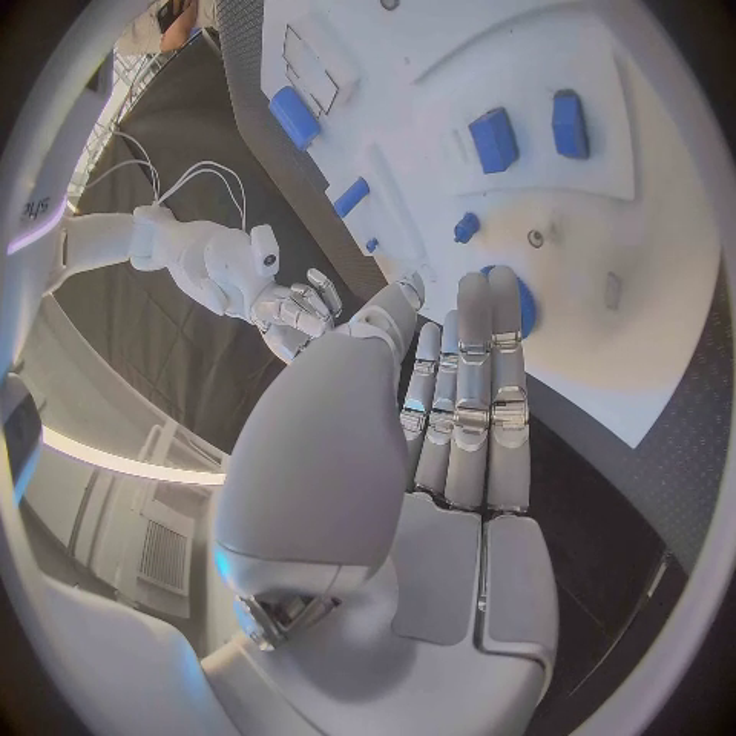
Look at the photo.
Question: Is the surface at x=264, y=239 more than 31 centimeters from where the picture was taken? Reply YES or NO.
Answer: NO

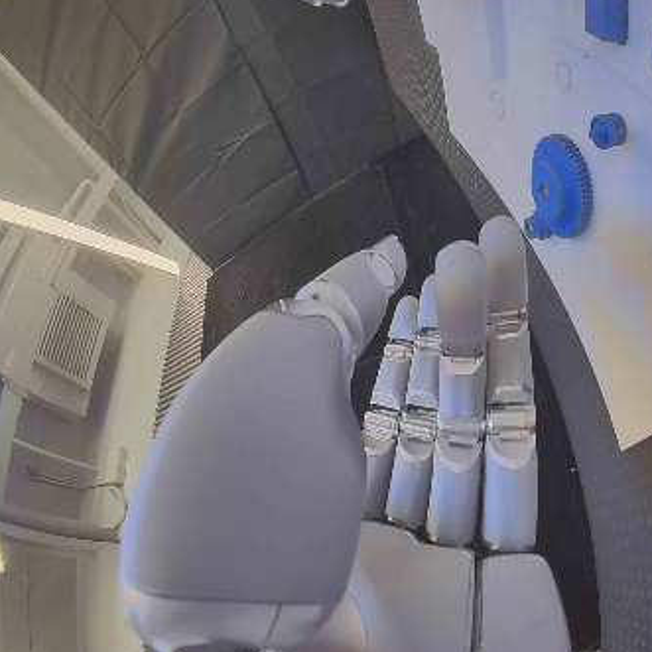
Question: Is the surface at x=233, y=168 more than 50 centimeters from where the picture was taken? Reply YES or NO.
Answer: YES

